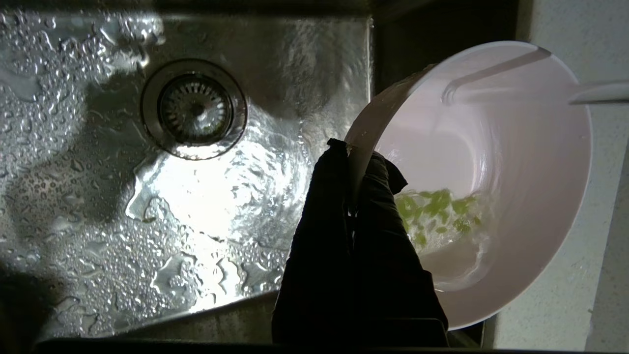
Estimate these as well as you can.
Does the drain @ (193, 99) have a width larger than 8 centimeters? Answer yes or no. yes
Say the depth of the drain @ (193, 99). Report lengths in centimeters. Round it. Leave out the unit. 37
